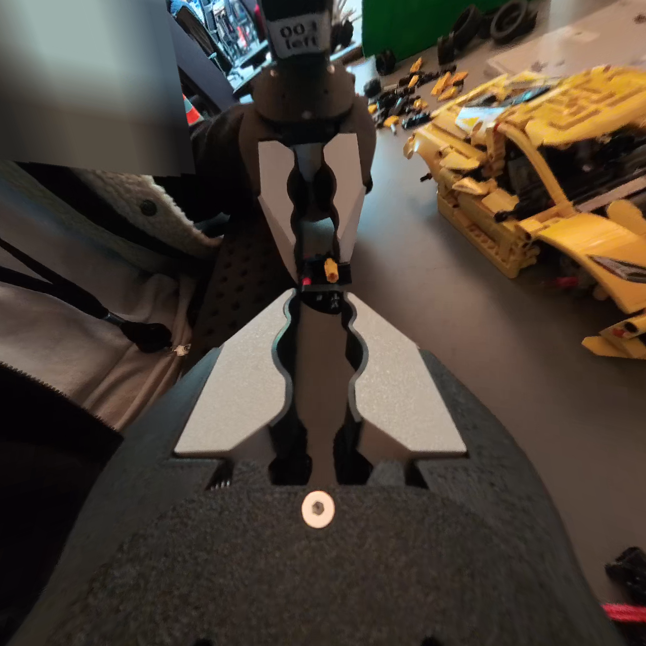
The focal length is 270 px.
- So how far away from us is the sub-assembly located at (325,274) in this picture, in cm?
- I'd estimate 17.3 centimetres.
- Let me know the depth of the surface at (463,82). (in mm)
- Roughly 351 millimetres.
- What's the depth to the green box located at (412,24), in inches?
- I'd say 17.5 inches.
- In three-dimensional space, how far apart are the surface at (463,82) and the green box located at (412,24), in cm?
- ~20.4 centimetres
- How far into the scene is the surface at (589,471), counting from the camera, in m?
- It's about 0.122 metres away.
